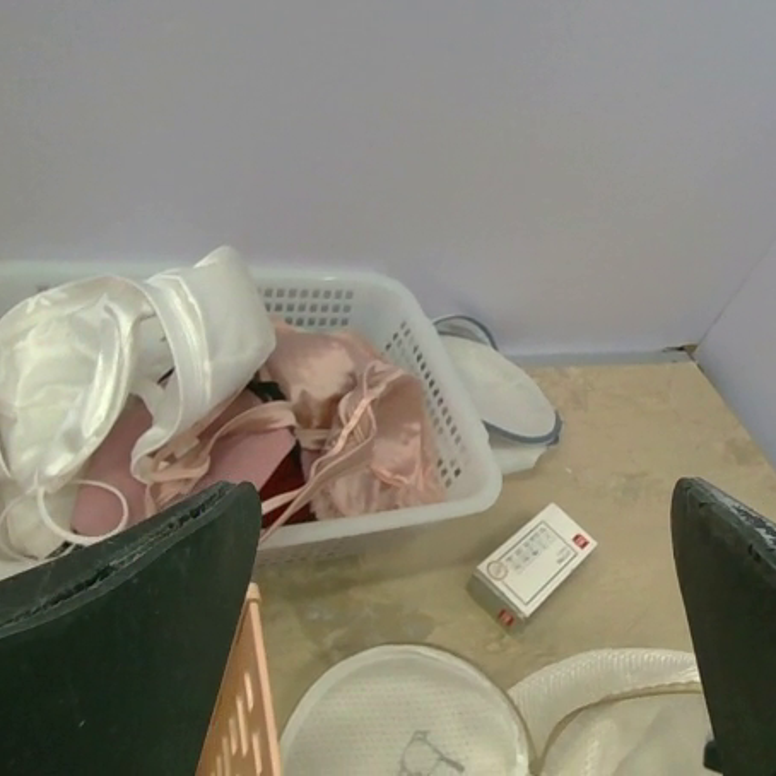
<question>The pink bra located at (354, 417) is on the left or the right of the end effector?</question>
<answer>Left</answer>
<question>Along the approach axis only, how far from the fingertips to the pink bra located at (354, 417) in cm?</question>
<answer>22 centimetres</answer>
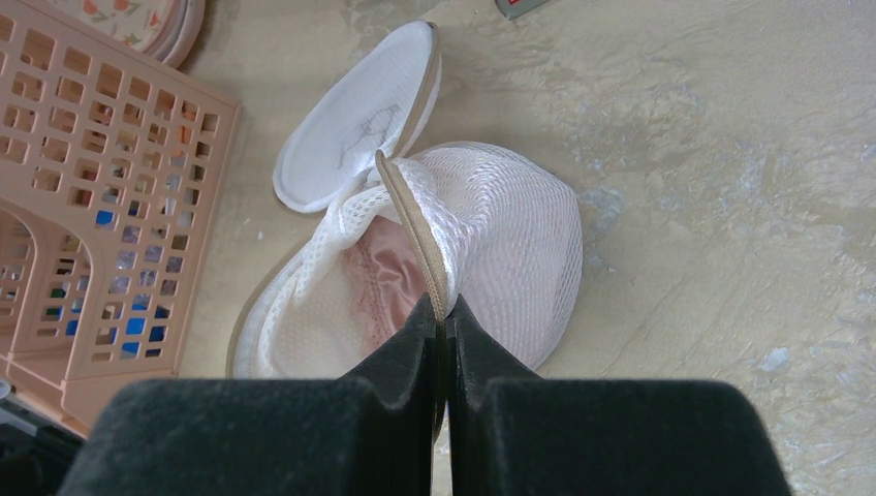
<question>The basket located at (117, 131) is on the left or the right of the end effector?</question>
<answer>Left</answer>
<question>Along the approach axis only, how far from the fingertips to the basket located at (117, 131) in cm?</question>
<answer>19 centimetres</answer>
